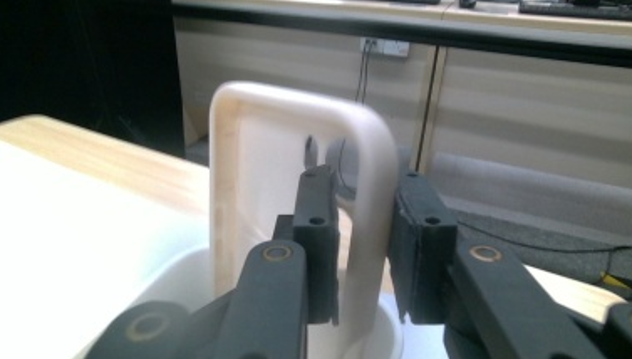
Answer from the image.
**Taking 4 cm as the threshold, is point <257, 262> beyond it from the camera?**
yes

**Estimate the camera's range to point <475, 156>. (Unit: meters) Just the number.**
1.303

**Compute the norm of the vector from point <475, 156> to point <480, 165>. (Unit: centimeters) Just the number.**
7.2

